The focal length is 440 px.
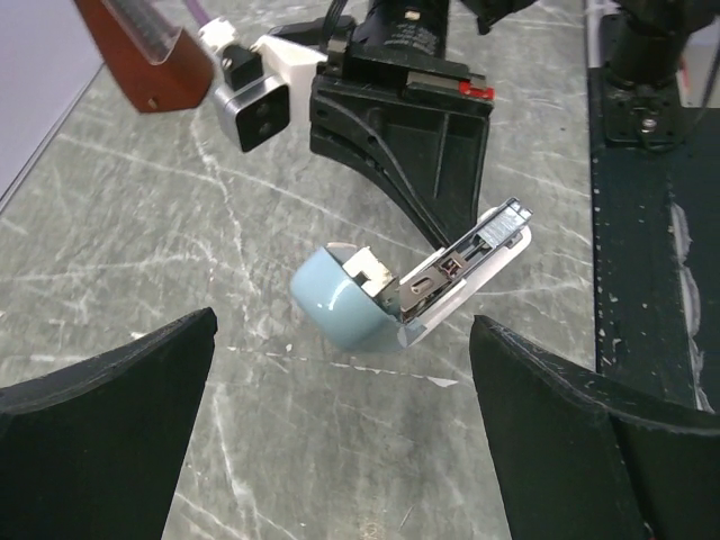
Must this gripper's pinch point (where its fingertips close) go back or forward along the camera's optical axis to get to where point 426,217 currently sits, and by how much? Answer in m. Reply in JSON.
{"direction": "forward", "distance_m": 0.090}

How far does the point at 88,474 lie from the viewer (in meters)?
0.082

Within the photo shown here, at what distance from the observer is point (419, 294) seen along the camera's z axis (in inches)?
7.68

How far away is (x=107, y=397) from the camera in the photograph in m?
0.088

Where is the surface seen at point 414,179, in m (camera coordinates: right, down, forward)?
(0.031, -0.052, 0.244)

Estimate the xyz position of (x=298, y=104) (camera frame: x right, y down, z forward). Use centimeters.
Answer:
(-3.8, -10.6, 27.6)

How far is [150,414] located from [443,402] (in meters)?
0.280

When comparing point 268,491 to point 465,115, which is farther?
point 268,491

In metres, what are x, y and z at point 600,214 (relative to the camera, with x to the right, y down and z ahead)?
(0.221, -0.053, 0.399)

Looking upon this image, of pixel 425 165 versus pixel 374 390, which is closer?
pixel 425 165

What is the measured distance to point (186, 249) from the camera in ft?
1.582

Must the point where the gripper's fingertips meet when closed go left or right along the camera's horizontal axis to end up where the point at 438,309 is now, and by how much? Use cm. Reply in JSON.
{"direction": "right", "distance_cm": 4.3}

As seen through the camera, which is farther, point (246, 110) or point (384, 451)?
point (384, 451)

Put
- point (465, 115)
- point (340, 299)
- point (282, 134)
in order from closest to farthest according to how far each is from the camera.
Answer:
point (340, 299) < point (465, 115) < point (282, 134)

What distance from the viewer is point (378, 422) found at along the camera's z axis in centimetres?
35.3

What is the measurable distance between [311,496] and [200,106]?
20.15 inches

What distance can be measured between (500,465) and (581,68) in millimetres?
515

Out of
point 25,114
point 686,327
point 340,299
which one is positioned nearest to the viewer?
point 340,299

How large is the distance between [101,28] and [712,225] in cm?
67.1

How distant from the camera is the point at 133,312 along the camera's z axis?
1.494 ft

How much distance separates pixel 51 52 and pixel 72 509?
791mm

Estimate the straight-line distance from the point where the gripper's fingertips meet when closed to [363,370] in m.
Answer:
0.236

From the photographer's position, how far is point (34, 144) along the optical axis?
643mm

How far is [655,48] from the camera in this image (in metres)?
0.411

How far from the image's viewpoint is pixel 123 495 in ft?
0.310

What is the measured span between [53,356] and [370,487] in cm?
35.3

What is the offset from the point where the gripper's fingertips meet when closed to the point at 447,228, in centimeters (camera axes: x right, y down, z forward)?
(5.3, -4.1, 8.8)
